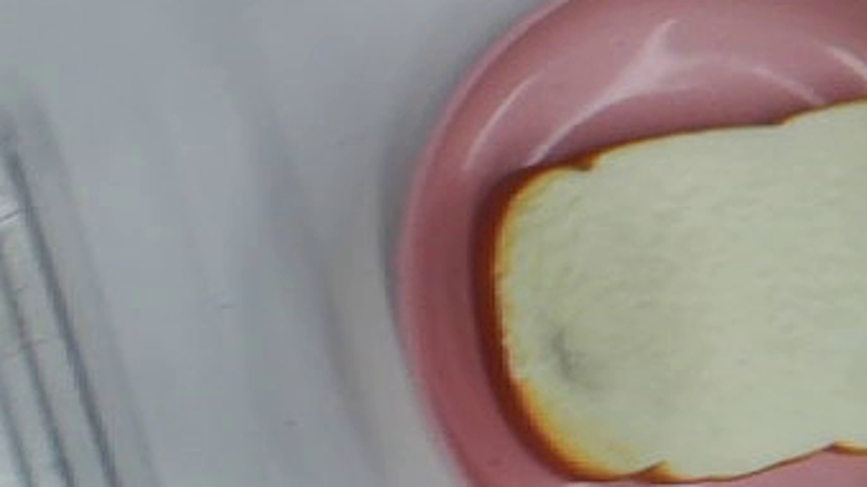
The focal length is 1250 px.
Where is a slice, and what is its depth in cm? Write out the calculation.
Position in the image: (705, 297)
Opposite edges: (675, 135), (738, 476)
Span in the image = √((738 − 675)² + (476 − 135)²) = 347 px
Real span ≈ 10.0 cm
Distance from the camera = focal length × real span ÷ span in the image = 1250 × 10.0 ÷ 347 = 36.0 cm
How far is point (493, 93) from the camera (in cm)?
36.5
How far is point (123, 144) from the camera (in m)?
0.369
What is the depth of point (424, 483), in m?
0.377
